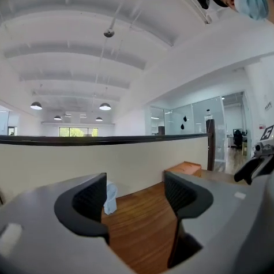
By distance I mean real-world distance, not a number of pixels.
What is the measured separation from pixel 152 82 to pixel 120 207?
10.576 feet

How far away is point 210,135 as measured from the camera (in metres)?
1.316

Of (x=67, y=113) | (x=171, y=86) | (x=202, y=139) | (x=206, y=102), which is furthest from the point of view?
(x=67, y=113)

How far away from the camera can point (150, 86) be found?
9.038 ft

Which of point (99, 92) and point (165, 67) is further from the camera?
point (99, 92)

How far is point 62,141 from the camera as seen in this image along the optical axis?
26.2 centimetres

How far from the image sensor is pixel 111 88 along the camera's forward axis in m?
3.769

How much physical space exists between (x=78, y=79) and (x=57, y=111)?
260.0 centimetres

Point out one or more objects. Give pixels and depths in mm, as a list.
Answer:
- fan (110, 197): 269 mm

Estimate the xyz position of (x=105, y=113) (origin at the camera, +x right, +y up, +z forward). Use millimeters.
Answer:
(-2031, 1461, 5257)

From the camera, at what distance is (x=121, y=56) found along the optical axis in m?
2.215

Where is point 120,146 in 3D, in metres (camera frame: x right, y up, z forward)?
(-0.071, -0.043, 0.377)

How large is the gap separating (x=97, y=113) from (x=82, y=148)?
5.470m

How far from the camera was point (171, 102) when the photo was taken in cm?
412.8

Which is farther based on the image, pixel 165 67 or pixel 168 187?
pixel 165 67

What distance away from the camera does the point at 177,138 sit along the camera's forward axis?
59.1 cm

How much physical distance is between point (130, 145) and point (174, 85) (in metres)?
2.270

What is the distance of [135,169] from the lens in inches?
16.34
